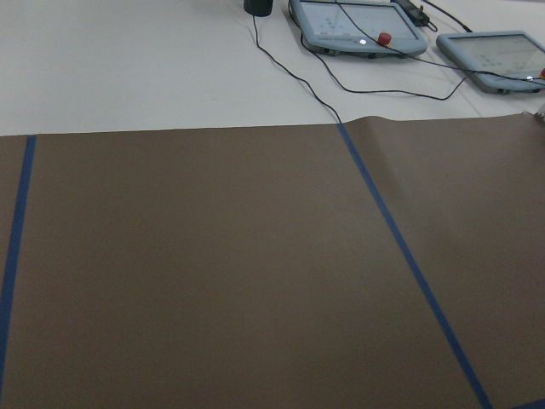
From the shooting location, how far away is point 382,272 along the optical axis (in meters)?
0.43

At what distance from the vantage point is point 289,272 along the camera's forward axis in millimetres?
410

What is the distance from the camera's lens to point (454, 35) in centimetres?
98.5

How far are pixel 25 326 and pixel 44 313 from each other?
0.02 meters

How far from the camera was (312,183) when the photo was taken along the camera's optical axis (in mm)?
492

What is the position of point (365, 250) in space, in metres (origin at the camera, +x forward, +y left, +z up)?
(0.440, -0.103, -0.049)

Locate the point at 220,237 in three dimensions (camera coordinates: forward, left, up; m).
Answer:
(0.423, 0.055, -0.033)

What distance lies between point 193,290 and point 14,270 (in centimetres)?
16.5

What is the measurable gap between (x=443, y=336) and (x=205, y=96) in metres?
0.55

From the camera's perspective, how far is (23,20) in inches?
30.83

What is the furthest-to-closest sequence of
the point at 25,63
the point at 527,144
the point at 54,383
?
the point at 25,63 → the point at 527,144 → the point at 54,383

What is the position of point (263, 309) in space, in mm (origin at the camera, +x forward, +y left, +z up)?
(380, 9, -99)

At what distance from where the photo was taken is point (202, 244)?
413 mm

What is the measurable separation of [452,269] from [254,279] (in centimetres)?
22.4

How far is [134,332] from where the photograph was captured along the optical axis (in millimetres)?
349

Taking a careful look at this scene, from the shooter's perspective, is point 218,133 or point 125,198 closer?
point 125,198

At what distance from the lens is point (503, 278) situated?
0.45m

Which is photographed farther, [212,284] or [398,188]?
[398,188]

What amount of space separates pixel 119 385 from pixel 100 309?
0.07 metres

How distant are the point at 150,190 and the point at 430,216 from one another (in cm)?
33.6

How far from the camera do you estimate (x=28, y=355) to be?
324 millimetres

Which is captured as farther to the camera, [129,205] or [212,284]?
[129,205]

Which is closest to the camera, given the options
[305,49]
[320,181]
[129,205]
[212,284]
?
[212,284]
